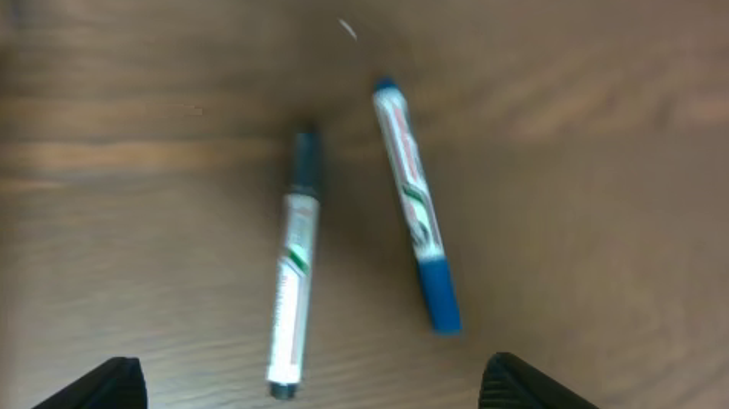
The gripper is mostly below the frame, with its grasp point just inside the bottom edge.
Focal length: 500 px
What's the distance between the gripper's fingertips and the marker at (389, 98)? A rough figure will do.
Straight-line range from the fingertips to the marker at (389, 98): 21 cm.
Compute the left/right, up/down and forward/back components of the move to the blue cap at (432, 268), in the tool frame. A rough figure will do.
In the end effector's own frame, reaching the blue cap at (432, 268) takes a move of 6 cm right, 6 cm down and 15 cm forward.
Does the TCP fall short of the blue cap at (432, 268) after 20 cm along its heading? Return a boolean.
False
